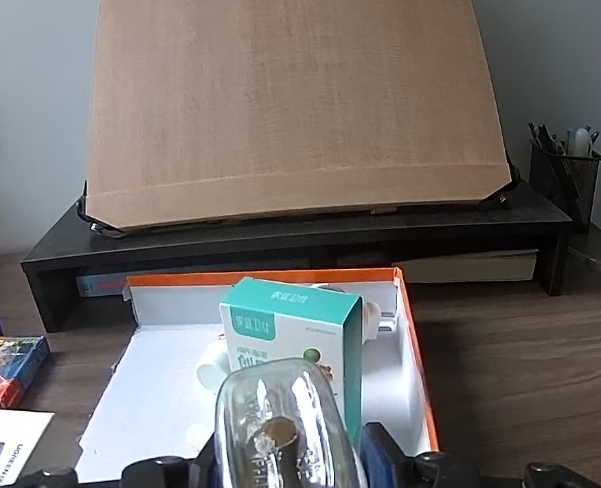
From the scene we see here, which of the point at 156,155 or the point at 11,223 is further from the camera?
the point at 11,223

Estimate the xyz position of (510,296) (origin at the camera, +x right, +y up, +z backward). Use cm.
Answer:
(19.4, -4.4, -44.5)

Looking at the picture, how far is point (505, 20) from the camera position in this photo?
21.32 inches

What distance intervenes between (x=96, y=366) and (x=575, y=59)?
641mm

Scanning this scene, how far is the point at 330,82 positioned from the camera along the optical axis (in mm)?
463

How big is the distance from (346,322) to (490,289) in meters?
0.26

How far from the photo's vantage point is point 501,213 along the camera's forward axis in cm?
43.1

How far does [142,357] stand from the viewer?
395mm

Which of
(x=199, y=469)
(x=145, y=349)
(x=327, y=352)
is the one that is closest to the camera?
(x=199, y=469)

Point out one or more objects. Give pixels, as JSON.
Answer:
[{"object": "mesh pen holder", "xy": [562, 179]}, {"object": "clear glass bottle", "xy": [288, 470]}]

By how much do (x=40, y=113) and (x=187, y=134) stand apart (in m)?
0.26

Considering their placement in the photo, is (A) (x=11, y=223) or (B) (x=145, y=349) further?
(A) (x=11, y=223)

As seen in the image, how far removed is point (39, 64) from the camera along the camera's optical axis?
545 mm

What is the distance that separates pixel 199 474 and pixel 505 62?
0.61m

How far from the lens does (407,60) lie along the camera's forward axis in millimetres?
466

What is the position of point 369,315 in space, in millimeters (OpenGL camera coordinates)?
(50, -52, -372)

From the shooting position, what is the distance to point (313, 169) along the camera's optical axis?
0.44m

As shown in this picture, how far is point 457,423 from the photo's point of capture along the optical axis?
311 mm
